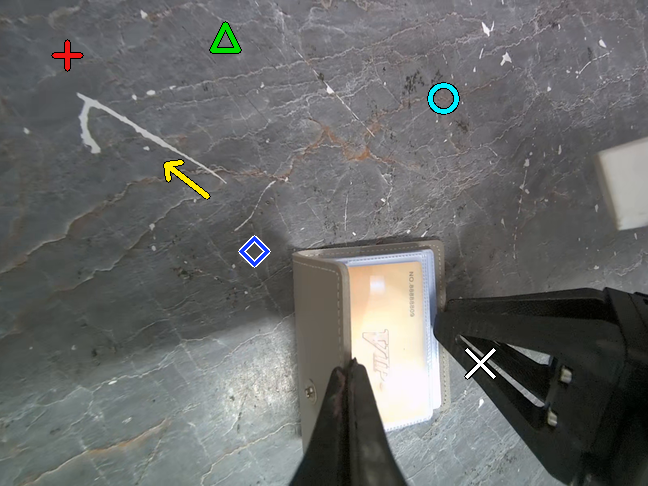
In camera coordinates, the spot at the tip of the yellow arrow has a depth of 5.5 in.
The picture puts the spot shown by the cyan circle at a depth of 6.8 in.
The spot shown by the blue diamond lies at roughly 5.9 in from the camera.
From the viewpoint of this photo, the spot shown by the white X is 5.3 in away.
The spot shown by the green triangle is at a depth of 5.6 in.
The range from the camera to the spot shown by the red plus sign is 5.1 in.
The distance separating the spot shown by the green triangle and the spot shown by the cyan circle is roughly 5.3 in.
